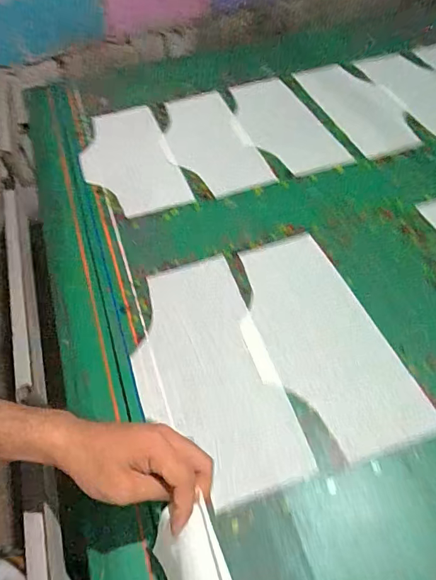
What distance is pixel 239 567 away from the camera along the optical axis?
42.3cm

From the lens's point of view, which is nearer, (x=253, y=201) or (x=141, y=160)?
(x=253, y=201)

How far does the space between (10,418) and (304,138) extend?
0.890 meters

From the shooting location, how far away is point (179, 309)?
616 mm

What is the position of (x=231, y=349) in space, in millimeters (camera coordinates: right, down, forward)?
(19, 83, 586)

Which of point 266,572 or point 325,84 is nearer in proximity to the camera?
point 266,572

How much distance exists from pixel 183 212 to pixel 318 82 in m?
0.685

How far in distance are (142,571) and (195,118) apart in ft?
2.826

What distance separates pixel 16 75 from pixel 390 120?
1.202m

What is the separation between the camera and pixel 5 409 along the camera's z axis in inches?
14.87

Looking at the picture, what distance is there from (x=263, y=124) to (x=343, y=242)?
0.426 meters

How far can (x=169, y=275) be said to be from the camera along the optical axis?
64.8 cm

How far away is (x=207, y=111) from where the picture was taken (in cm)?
94.7

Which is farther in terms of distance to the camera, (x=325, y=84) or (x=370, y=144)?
(x=370, y=144)

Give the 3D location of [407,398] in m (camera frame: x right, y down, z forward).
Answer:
(0.236, 0.136, 0.522)

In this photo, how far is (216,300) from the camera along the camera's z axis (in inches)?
24.43

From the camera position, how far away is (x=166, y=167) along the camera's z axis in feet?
2.695

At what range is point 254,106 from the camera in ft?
3.146

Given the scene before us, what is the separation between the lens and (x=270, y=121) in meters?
0.978

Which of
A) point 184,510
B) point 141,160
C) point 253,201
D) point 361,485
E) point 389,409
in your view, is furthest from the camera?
point 141,160

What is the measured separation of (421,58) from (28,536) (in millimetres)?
1436

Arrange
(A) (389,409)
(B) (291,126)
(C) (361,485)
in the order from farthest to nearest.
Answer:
(B) (291,126)
(A) (389,409)
(C) (361,485)

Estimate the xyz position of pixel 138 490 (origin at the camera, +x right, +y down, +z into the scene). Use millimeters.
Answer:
(-68, 171, 356)
